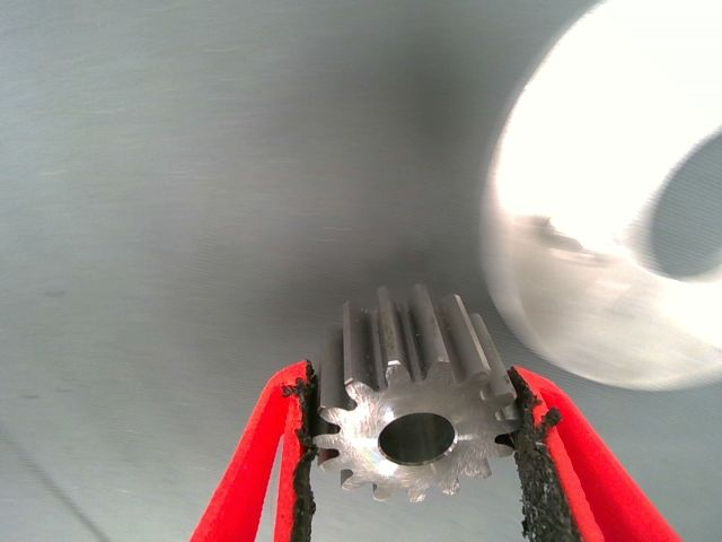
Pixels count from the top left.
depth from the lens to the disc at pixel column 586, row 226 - 135 mm
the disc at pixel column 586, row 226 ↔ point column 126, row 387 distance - 162 mm
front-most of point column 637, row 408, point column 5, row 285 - point column 5, row 285
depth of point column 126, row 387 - 152 mm
